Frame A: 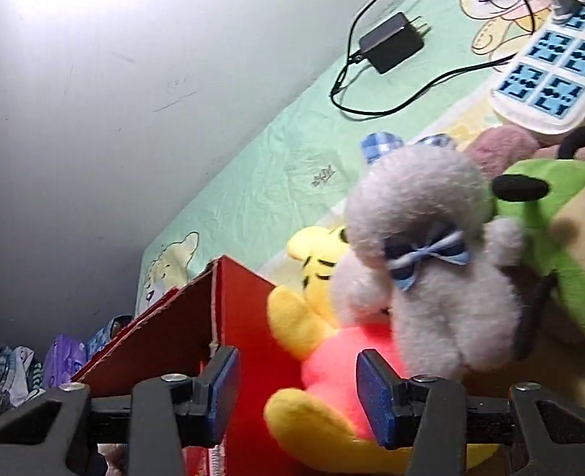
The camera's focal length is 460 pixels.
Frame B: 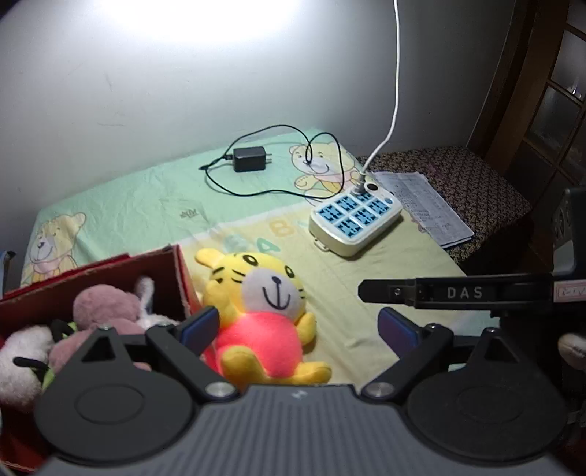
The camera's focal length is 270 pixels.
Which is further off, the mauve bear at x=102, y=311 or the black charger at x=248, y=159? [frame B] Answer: The black charger.
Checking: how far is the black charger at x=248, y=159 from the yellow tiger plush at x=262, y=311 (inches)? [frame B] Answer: Around 13.9 in.
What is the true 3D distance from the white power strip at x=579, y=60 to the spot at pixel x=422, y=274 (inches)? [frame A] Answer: Approximately 8.4 in.
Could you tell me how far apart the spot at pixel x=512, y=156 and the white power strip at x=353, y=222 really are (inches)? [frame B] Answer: Around 48.2 in, point to point.
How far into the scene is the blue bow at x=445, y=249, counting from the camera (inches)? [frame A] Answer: Its depth is about 8.2 in.
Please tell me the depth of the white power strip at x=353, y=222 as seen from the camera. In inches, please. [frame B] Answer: 16.5 in.
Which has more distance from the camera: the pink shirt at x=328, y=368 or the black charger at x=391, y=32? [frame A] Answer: I'd go with the black charger.
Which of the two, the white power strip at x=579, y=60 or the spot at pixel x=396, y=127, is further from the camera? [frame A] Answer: Looks like the spot at pixel x=396, y=127.
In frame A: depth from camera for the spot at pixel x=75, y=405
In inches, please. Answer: About 3.1 in.
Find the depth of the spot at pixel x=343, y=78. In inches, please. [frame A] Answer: About 21.4 in from the camera.
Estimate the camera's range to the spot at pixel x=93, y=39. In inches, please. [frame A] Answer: 21.4 in.
